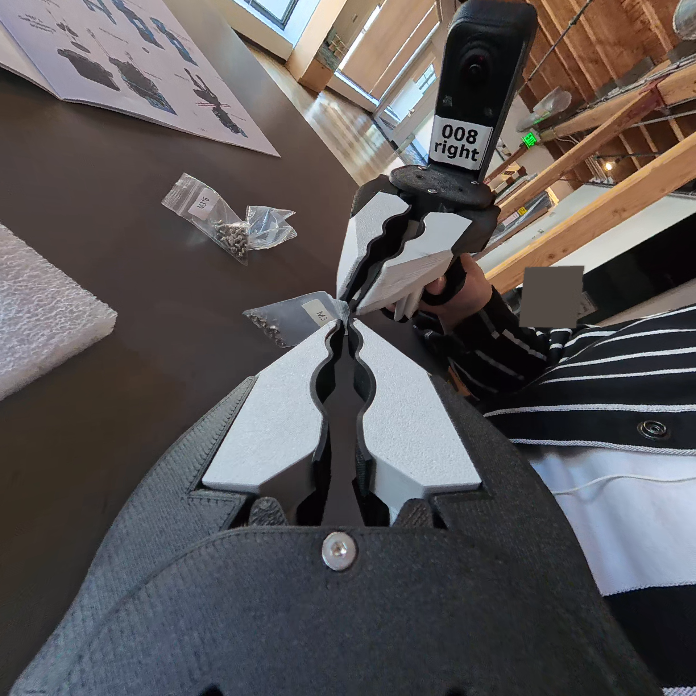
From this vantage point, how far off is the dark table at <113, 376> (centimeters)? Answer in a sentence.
The camera sees the dark table at <113, 376> at a depth of 12.0 cm.
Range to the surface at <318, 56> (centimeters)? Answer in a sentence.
Looking through the camera, the surface at <318, 56> is about 479.8 cm away.
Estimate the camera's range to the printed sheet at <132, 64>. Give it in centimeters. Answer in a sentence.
The camera is separated from the printed sheet at <132, 64> by 23.2 cm.
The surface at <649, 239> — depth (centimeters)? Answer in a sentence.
The distance between the lens and the surface at <649, 239> is 362.3 cm.
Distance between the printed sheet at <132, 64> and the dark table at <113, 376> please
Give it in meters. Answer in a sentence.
The 3D distance between the printed sheet at <132, 64> and the dark table at <113, 376> comes to 0.273 m.
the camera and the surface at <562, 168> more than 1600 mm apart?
Yes
